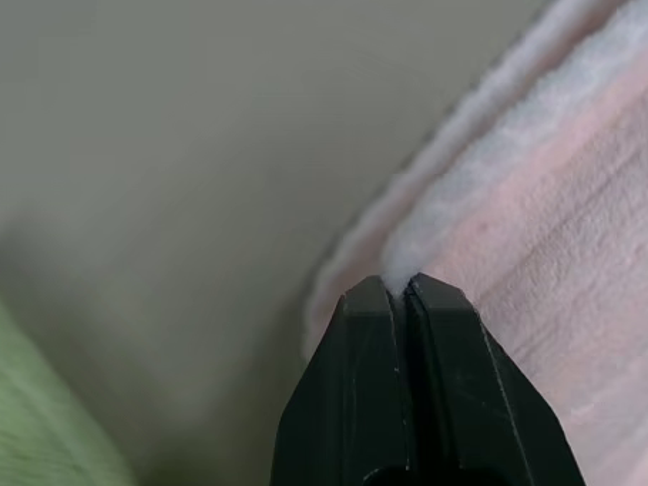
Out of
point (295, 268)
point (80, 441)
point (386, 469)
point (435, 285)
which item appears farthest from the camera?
point (295, 268)

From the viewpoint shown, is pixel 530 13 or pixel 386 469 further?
pixel 530 13

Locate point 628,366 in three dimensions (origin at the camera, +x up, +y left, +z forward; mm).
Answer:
(-23, -57, 102)

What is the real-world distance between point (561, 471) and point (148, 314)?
130mm

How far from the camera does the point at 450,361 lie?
0.069 meters

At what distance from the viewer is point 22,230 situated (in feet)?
0.641

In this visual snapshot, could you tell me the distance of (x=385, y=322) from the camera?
0.076m

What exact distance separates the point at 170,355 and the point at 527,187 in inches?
4.14

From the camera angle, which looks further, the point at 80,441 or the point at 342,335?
the point at 80,441

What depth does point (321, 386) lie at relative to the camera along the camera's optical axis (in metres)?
0.068

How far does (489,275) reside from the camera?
0.329ft

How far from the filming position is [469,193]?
0.101 m

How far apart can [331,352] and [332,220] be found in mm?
82

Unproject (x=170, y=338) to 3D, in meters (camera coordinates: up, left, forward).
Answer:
(-0.027, 0.043, 0.158)

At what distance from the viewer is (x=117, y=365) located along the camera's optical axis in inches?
6.32

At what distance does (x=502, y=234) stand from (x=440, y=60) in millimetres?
80

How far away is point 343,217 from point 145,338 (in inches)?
2.62

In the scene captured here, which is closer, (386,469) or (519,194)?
(386,469)

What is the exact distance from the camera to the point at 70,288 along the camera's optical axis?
0.178m

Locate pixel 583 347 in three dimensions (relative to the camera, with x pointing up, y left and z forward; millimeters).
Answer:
(-19, -47, 99)

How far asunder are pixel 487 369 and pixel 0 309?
0.380ft

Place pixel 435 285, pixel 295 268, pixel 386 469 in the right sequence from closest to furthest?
pixel 386 469
pixel 435 285
pixel 295 268

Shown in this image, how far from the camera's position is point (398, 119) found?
0.158m
